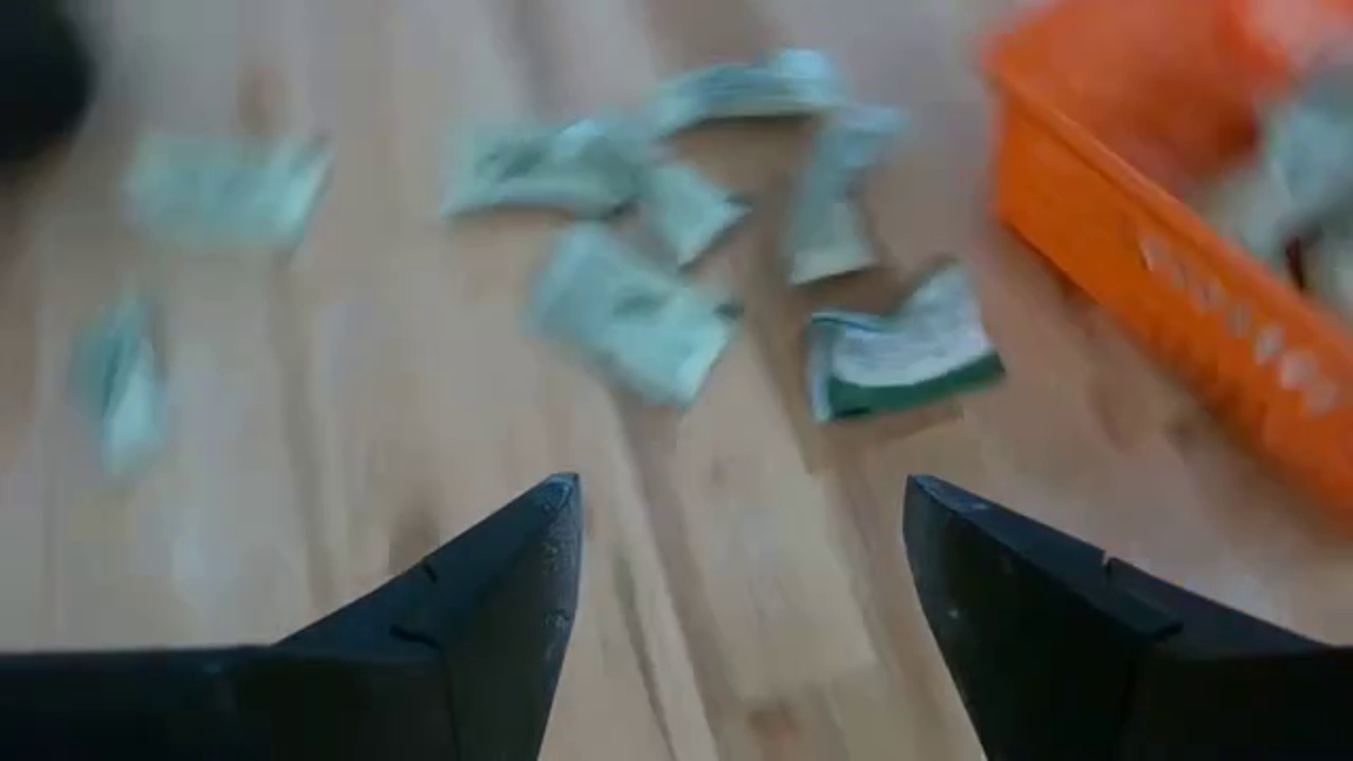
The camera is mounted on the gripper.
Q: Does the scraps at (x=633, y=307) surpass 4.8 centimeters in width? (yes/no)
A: no
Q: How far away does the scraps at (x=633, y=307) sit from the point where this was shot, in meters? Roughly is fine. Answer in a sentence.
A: The range from the camera to the scraps at (x=633, y=307) is 0.20 meters.
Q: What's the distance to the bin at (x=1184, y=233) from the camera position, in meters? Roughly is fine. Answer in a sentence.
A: The estimated depth of the bin at (x=1184, y=233) from the camera is 0.13 meters.
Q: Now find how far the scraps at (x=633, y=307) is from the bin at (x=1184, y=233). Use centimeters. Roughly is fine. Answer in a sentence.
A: The distance separating the bin at (x=1184, y=233) and the scraps at (x=633, y=307) is roughly 13 centimeters.
